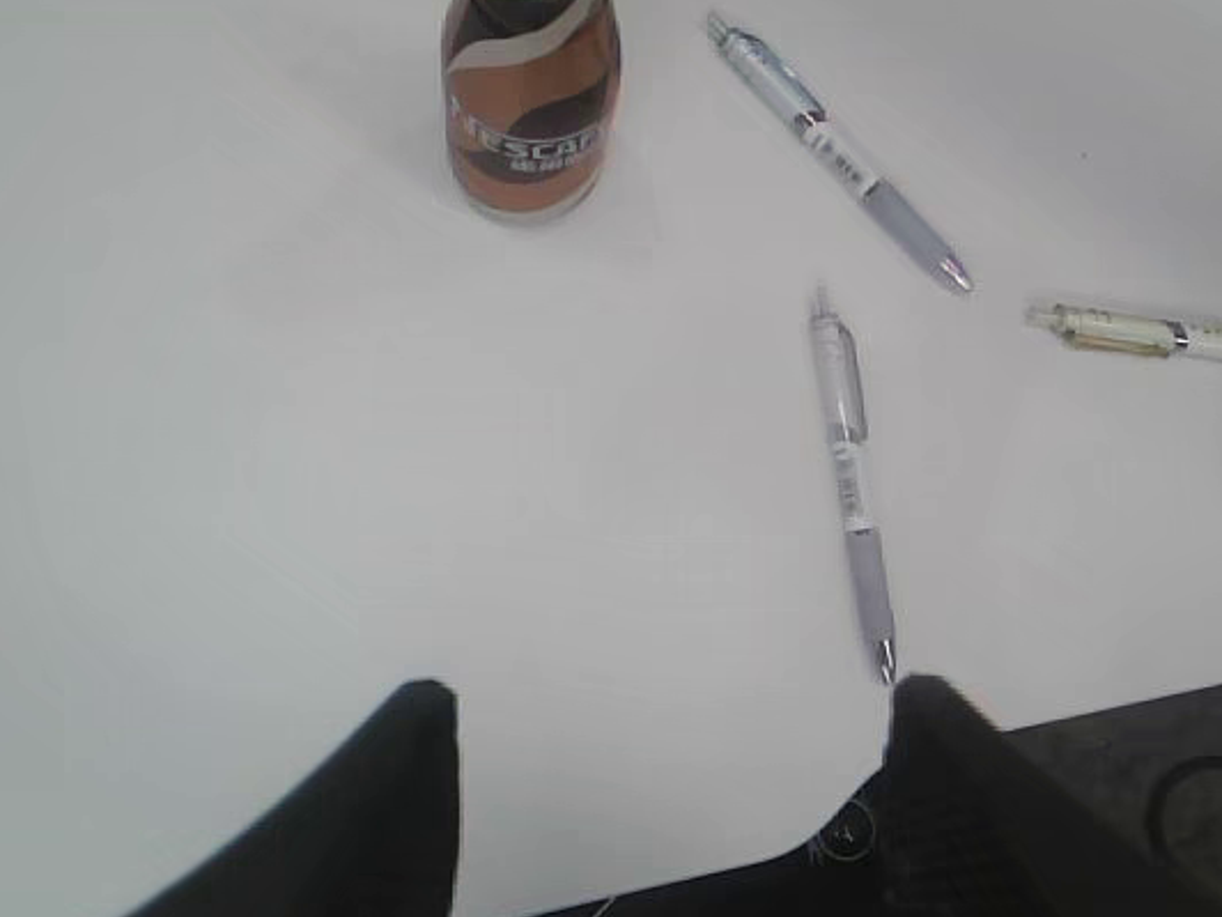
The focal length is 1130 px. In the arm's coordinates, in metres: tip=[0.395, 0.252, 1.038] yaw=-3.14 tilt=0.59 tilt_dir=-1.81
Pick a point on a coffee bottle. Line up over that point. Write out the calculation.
Coffee bottle: at (531, 44)
Spot straight below the gripper: (535, 716)
Offset right in the image ≈ -0.014 m
Offset up in the image ≈ 0.188 m
Image right, in the arm's axes = (cos(yaw), sin(yaw)) = (cos(-3.14), sin(-3.14)) = (-1.000, -0.002)
Image up, in the arm's axes = (-sin(yaw), cos(yaw)) = (0.002, -1.000)
Move = offset right * image right + offset up * image up = -0.014 * (-1.000, -0.002) + 0.188 * (0.002, -1.000) = (0.014, -0.188) m
Target = tip + move = (0.395, 0.252) + (0.014, -0.188) = (0.409, 0.064) m
Distance to move = sqrt(0.014^2 + (-0.188)^2) = 0.189 m
Lined up to begin with (within 0.02 m)? 0.189 >= 0.02, so no
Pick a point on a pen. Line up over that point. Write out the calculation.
Pen: at (747, 51)
Spot straight below the gripper: (535, 716)
Offset right in the image ≈ 0.074 m
Offset up in the image ≈ 0.257 m
Image right, in the arm's axes = (cos(yaw), sin(yaw)) = (cos(-3.14), sin(-3.14)) = (-1.000, -0.002)
Image up, in the arm's axes = (-sin(yaw), cos(yaw)) = (0.002, -1.000)
Move = offset right * image right + offset up * image up = 0.074 * (-1.000, -0.002) + 0.257 * (0.002, -1.000) = (-0.073, -0.257) m
Target = tip + move = (0.395, 0.252) + (-0.073, -0.257) = (0.322, -0.005) m
Distance to move = sqrt((-0.073)^2 + (-0.257)^2) = 0.267 m
Lined up to begin with (within 0.02 m)? 0.267 >= 0.02, so no
